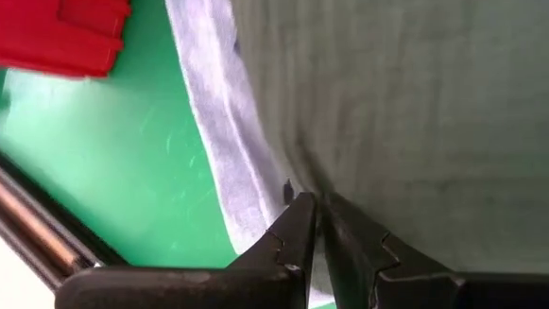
deeper object, point (111, 295) vs point (38, 222)	point (38, 222)
point (9, 104) vs point (137, 215) nearer	point (137, 215)
distance from point (134, 194) to point (11, 16)	16.1 centimetres
further back: point (188, 249) or point (11, 16)	point (188, 249)
point (134, 194) observed depth	29.0 centimetres
point (111, 295) ↔ point (38, 222) distance	38.1 centimetres
spatial distance point (188, 249) to point (137, 215)	6.4 centimetres
